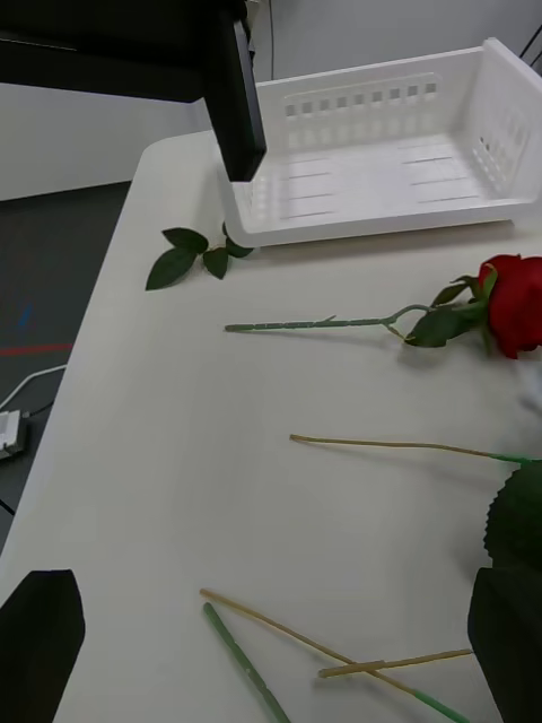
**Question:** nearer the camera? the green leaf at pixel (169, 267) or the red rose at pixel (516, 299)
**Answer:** The red rose

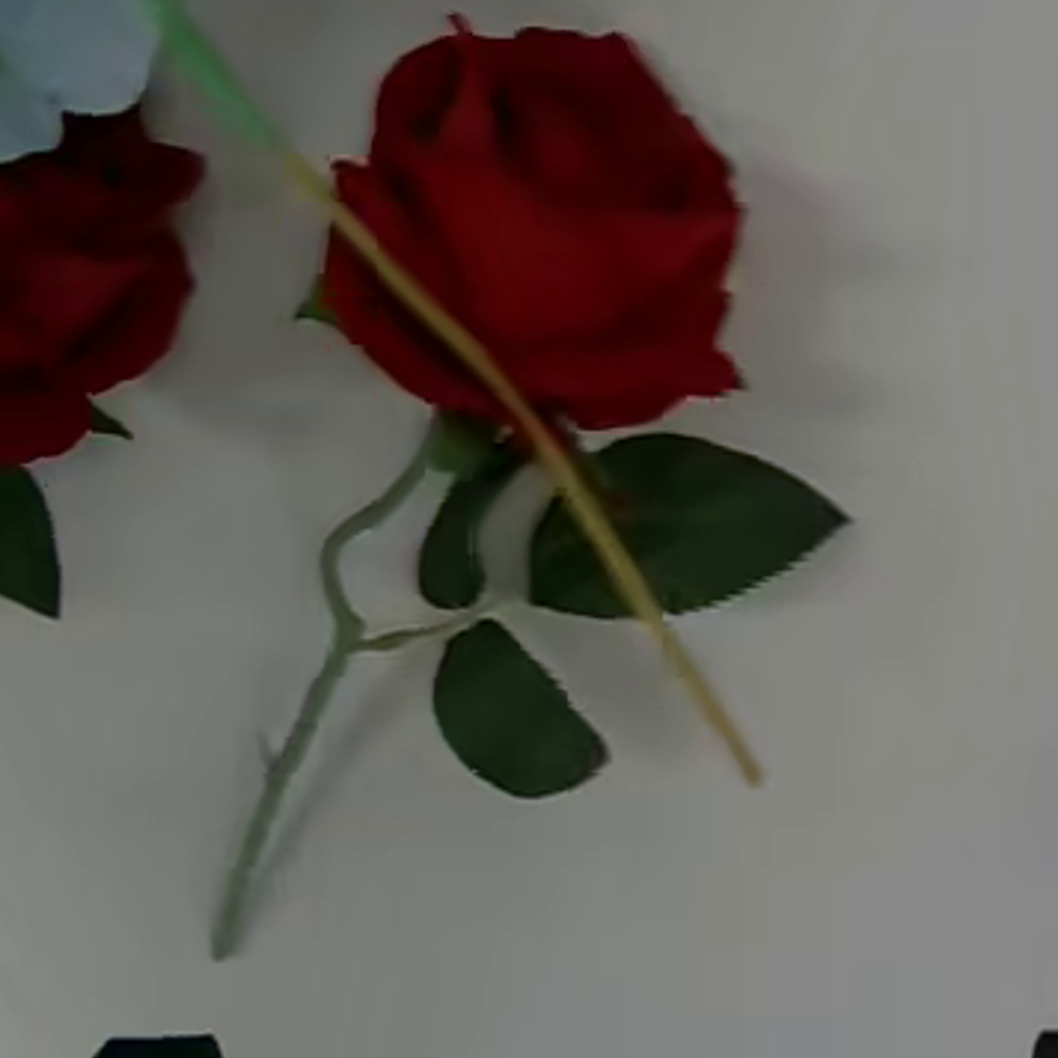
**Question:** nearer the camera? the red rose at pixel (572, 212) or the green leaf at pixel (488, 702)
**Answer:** The red rose

